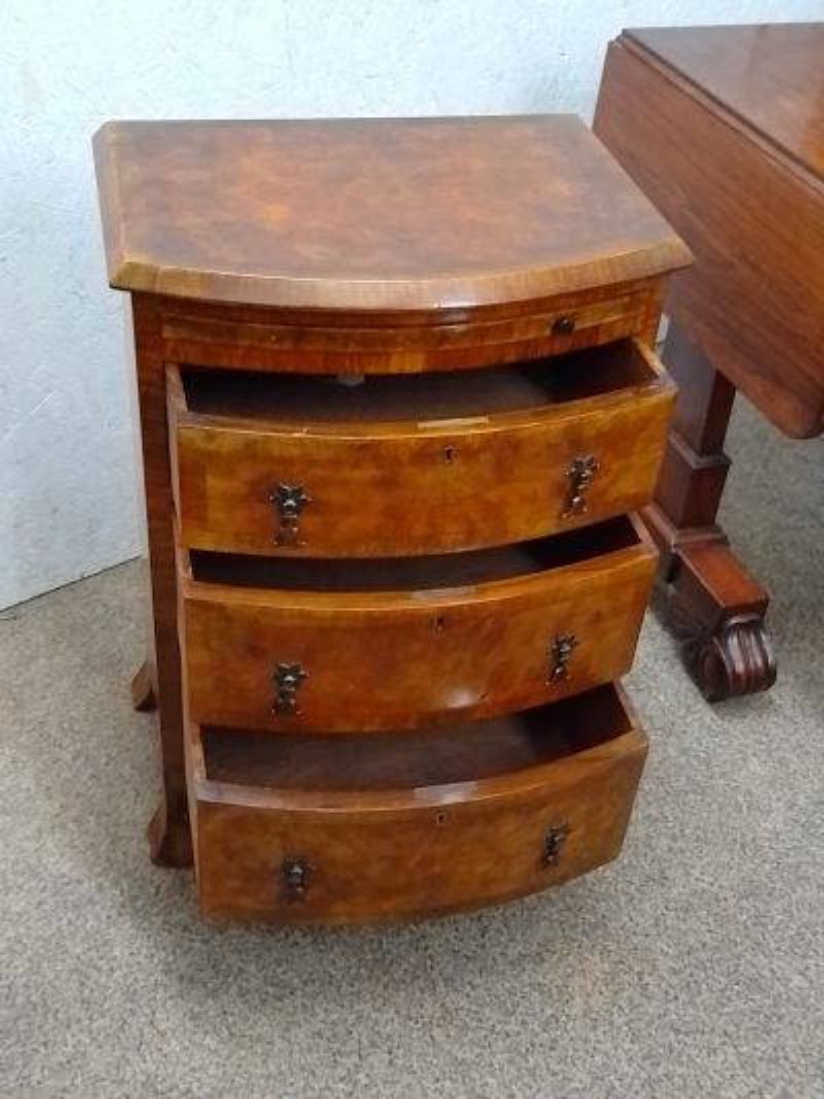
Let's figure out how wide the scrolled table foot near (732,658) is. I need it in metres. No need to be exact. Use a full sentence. From the image, the width of the scrolled table foot near (732,658) is estimated at 0.09m.
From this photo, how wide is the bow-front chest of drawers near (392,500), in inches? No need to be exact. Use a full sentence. The true width of the bow-front chest of drawers near (392,500) is 18in.
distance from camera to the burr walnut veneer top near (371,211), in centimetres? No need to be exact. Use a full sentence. The distance from the camera to the burr walnut veneer top near (371,211) is 187cm.
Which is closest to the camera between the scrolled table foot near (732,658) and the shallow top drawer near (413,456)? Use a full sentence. Comparing the scrolled table foot near (732,658) and the shallow top drawer near (413,456), the smaller distance from the camera belongs to the shallow top drawer.
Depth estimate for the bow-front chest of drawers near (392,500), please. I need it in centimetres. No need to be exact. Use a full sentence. Along the camera's viewing axis, the bow-front chest of drawers near (392,500) is 182cm out.
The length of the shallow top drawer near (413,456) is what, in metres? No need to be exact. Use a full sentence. In the real world, the longest dimension of the shallow top drawer near (413,456) is about 0.44m.
